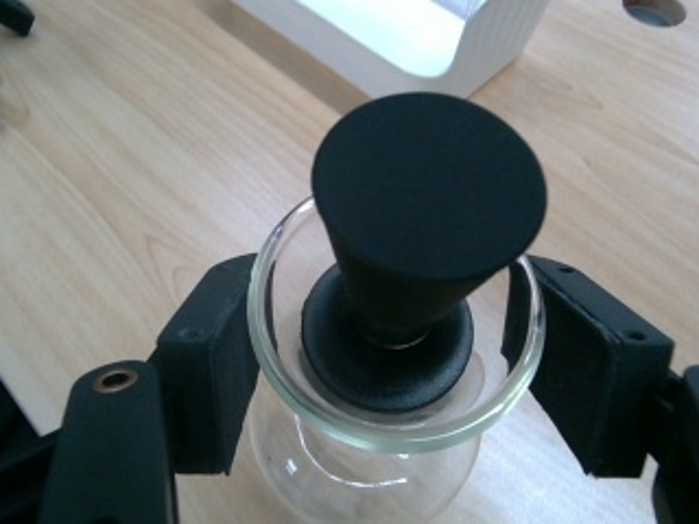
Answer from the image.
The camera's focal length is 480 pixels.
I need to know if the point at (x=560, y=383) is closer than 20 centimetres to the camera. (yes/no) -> Yes
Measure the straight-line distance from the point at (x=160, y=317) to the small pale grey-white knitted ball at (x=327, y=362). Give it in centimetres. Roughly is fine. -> No small pale grey-white knitted ball in this image
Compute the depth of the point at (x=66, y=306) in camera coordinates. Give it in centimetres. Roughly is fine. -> 25 centimetres
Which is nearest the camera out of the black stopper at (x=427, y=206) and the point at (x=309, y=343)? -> The black stopper at (x=427, y=206)
